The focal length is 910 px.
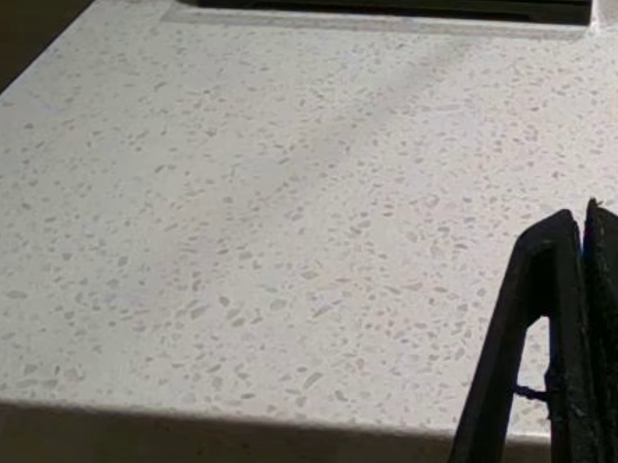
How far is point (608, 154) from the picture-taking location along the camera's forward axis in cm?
37.9

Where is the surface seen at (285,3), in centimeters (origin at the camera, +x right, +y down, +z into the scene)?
(-1.0, -12.2, 51.1)

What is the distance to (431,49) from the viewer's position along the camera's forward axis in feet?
1.534

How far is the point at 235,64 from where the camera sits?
470 millimetres

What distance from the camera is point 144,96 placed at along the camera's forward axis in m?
0.454

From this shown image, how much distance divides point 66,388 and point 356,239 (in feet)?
0.375

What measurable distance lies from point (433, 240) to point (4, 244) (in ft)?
0.535

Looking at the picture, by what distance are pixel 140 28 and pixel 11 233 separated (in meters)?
0.168

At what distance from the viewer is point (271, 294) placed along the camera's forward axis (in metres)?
0.335

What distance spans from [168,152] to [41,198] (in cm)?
5.4

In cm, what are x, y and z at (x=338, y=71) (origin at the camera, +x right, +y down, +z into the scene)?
(1.6, -7.8, 45.7)

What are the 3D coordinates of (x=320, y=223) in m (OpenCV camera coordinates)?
(0.006, -0.003, 0.364)

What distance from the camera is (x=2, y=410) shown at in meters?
0.314

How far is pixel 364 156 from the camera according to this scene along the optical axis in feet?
1.299

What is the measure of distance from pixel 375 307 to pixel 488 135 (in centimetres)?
11.9

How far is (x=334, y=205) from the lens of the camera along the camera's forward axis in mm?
371

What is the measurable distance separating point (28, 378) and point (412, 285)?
0.130 meters

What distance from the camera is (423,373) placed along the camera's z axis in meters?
0.292
